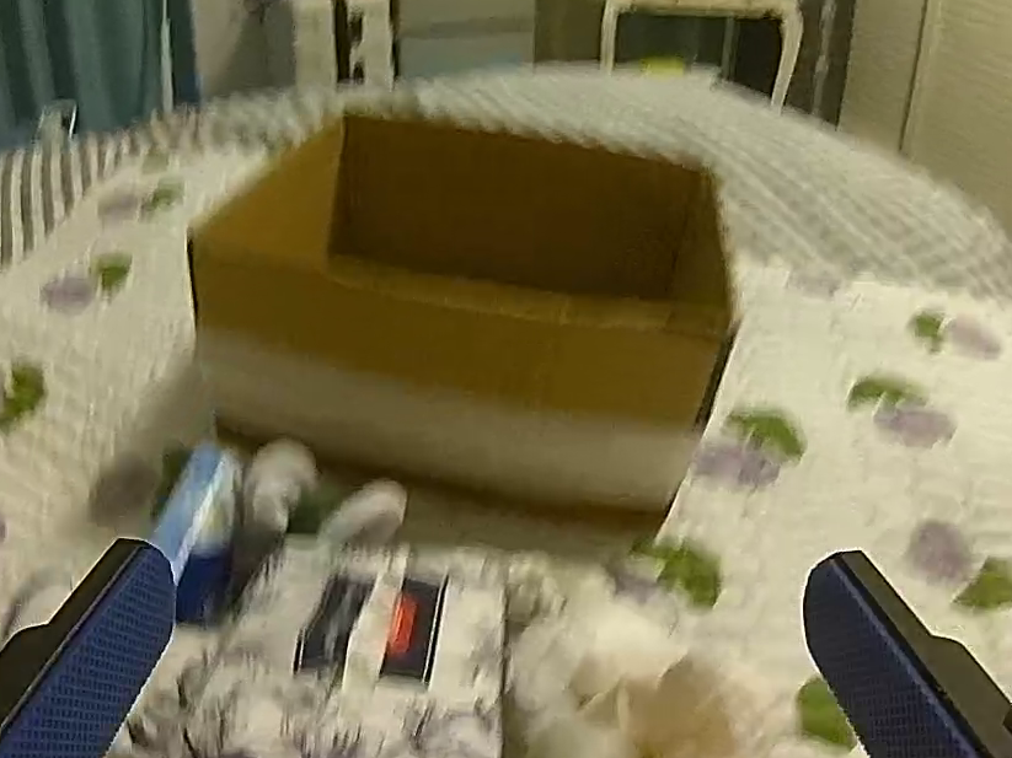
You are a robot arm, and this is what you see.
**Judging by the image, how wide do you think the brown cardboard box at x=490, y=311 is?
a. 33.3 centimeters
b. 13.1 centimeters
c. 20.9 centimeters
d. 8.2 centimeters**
c.

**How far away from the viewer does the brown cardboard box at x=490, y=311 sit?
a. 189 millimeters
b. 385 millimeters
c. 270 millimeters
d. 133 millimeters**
c.

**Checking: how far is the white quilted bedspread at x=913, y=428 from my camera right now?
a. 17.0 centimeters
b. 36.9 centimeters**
b.

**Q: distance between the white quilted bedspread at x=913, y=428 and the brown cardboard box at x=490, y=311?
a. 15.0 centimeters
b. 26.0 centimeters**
b.

